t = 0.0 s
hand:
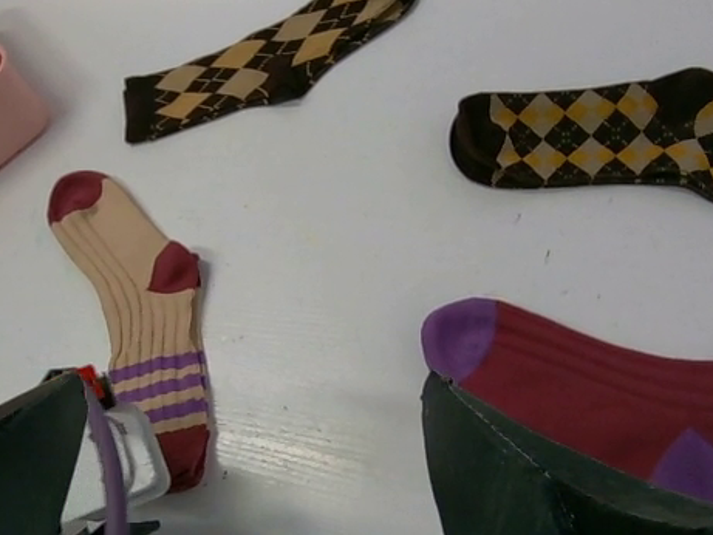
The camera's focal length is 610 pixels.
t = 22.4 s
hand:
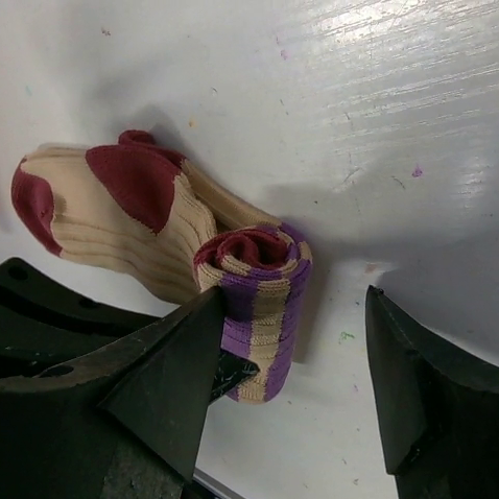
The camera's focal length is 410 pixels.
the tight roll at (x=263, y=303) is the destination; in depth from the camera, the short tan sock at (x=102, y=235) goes closer
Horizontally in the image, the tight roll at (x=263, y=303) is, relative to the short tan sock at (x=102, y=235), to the right.
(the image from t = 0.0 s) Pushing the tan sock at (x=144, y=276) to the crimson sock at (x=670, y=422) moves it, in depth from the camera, closer
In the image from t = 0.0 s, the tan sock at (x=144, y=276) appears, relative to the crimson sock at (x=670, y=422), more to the left.
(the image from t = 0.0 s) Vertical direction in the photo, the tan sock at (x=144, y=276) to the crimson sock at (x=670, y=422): down.
